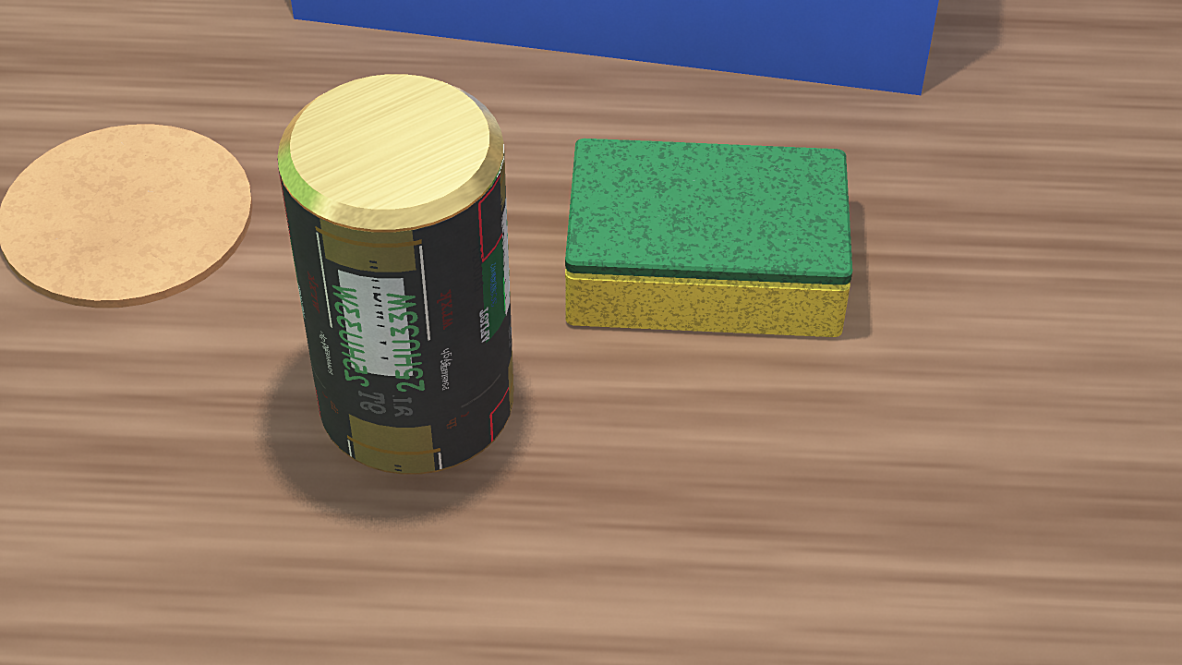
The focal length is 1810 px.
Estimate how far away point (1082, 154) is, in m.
0.70
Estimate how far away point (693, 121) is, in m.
0.71
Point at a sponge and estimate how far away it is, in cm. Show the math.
Location: (708, 237)
Opposite edges: (568, 231), (850, 243)
Size in the image = sqrt((850 - 568)^2 + (243 - 231)^2) = 282 px
Real size: about 9.7 cm
Distance from the camera = focal length * real size / size in the image = 1810 * 9.7 / 282 = 62.3 cm
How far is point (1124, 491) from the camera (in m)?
0.60
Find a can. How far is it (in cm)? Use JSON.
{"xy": [403, 269], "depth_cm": 52.1}
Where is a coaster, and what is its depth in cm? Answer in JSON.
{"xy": [125, 215], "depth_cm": 67.2}
